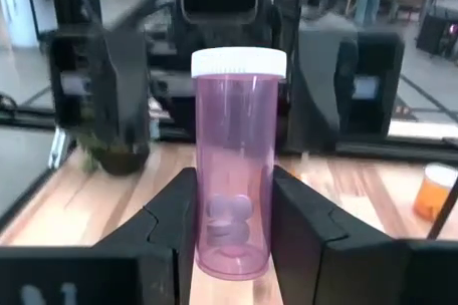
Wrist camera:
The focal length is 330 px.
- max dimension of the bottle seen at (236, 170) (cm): 6
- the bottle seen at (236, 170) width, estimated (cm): 2
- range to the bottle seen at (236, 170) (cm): 9
